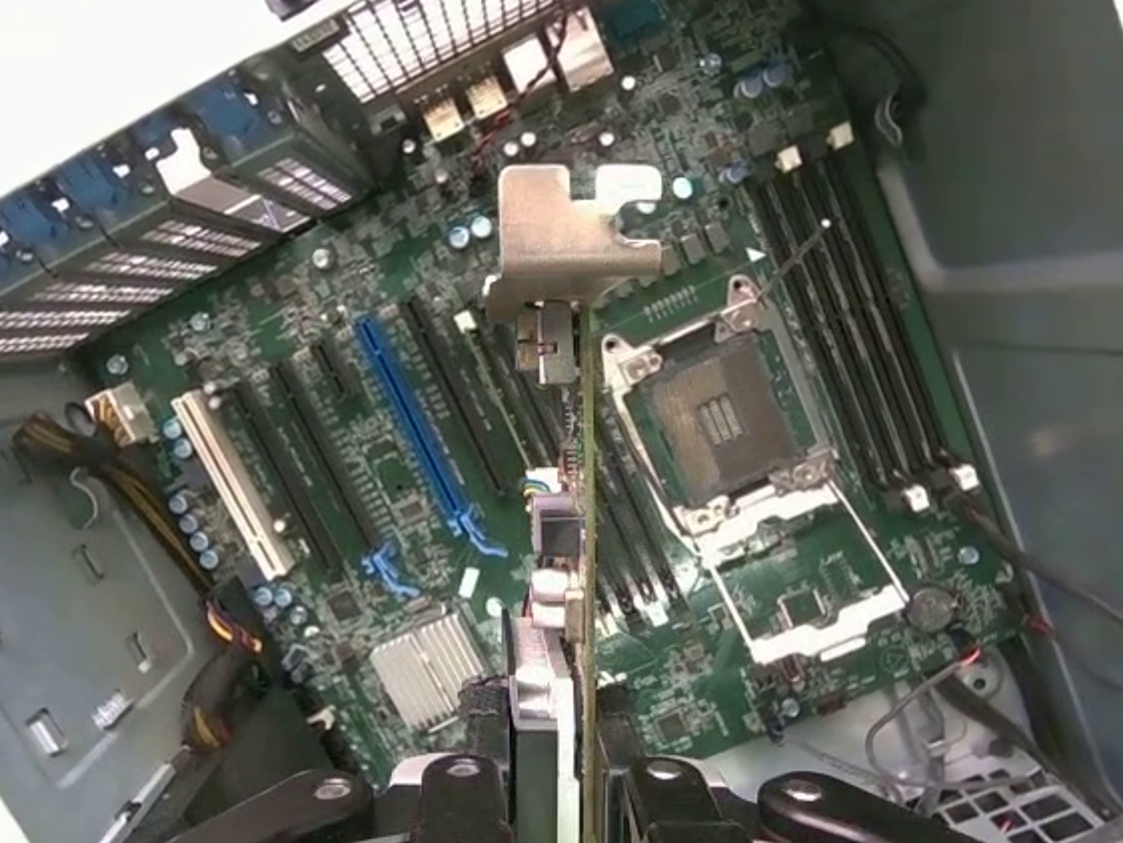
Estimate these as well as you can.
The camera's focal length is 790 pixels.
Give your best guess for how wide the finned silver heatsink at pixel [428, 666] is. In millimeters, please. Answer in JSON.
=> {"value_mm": 43}
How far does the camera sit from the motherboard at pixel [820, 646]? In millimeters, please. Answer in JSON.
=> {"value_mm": 292}
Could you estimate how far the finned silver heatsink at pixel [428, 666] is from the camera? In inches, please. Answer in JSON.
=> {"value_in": 13.7}
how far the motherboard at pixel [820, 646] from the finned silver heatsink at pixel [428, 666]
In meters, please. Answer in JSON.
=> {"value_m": 0.162}
